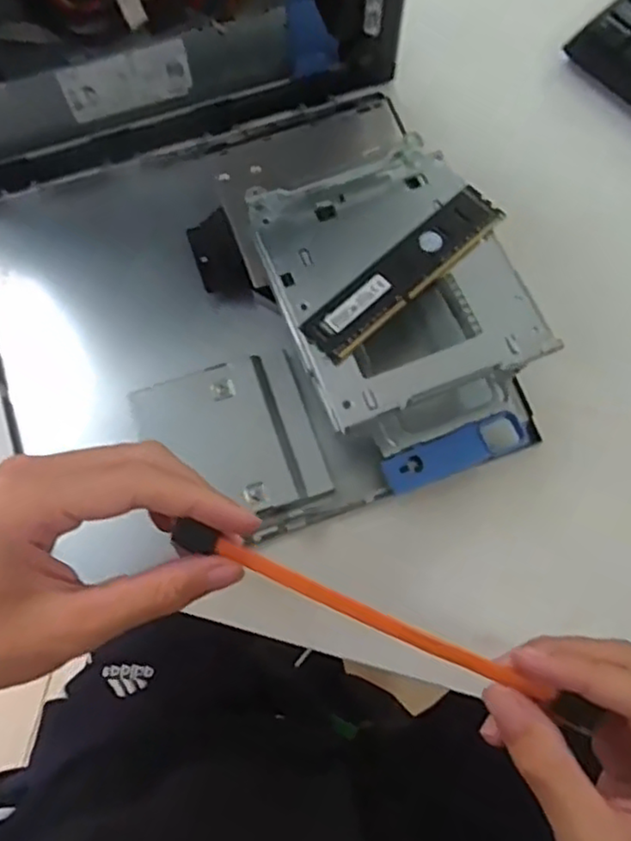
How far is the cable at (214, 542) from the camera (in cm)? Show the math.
Endpoints: (172, 528), (601, 723)
Actual size ≈ 18.8 cm
Size in the image = √((601 − 172)² + (723 − 528)²) = 471 px
Focal length ≈ 670 px
Depth = focal length × actual size / size in the image = 670 × 18.8 / 471 = 26.7 cm
